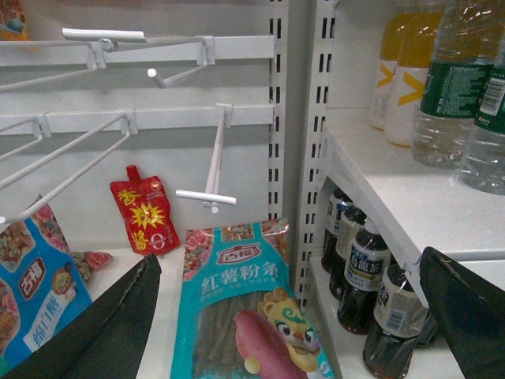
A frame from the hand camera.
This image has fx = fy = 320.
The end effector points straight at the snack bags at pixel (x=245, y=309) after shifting 2.5 cm left and 28.6 cm down.
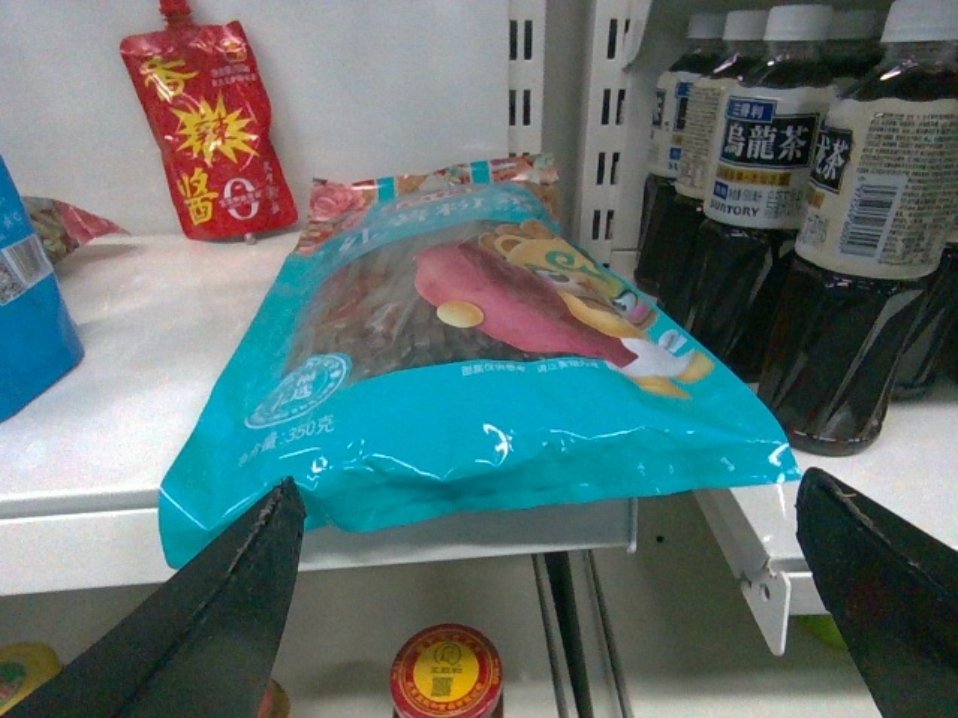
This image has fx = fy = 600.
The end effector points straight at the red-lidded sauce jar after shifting 3.6 cm left and 28.8 cm down.
